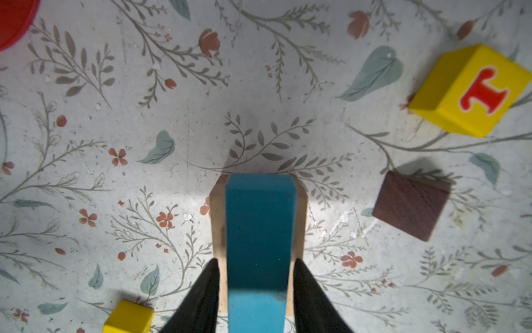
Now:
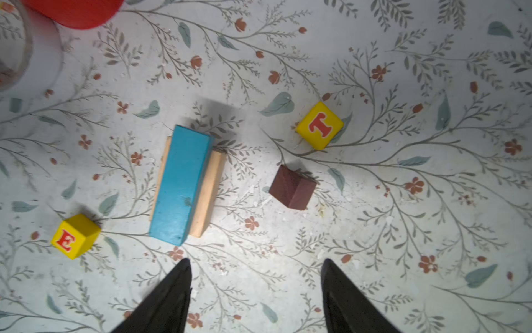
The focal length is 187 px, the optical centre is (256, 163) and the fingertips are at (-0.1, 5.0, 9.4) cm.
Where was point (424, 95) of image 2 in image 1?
out of view
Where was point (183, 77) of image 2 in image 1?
[194, 77]
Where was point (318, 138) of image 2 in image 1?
[475, 117]
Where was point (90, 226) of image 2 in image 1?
[140, 314]
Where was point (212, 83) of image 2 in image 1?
[246, 72]
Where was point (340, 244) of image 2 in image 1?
[491, 255]
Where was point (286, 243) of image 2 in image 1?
[406, 272]
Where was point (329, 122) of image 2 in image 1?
[503, 81]
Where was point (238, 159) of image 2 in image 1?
[317, 181]
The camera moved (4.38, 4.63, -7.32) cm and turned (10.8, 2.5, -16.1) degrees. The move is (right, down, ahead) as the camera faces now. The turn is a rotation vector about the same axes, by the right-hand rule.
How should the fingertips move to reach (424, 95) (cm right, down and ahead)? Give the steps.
Same point in image 1: out of view, so can't triangulate
Estimated depth: about 17.2 cm
Right of the camera: about 15.6 cm
Down from the camera: about -5.9 cm
Offset = (right, down, depth) - fingertips = (15.6, -5.9, 17.2) - (-0.1, 5.0, 9.4) = (15.7, -10.9, 7.8) cm
Between the fingers? no
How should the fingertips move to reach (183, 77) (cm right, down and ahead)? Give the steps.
Same point in image 1: (194, 77)
Lens distortion: small
Corrected for the turn = (194, 77) rotated by (-10.8, -2.5, 16.1) degrees = (210, 102)
Shift in x = 210 - 183 = 27 px
Pixels from centre = 210 - 256 = -46 px
Depth = (focal length * move right - pixels from centre * move ahead) / shift = (187 * 4.38 - (-46) * (-7.32)) / 27 = (819.06 - 336.72) / 27 = 482.34 / 27 = 17.9 cm
Right of the camera: about -7.0 cm
Down from the camera: about -7.7 cm
Offset = (right, down, depth) - fingertips = (-7.0, -7.7, 17.9) - (-0.1, 5.0, 9.4) = (-6.9, -12.7, 8.5) cm
Between the fingers? no
